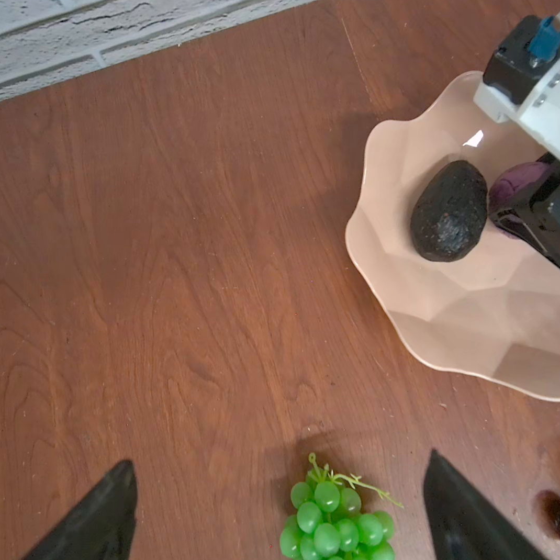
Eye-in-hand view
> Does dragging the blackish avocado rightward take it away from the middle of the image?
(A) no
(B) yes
B
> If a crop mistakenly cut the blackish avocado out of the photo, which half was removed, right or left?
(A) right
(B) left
A
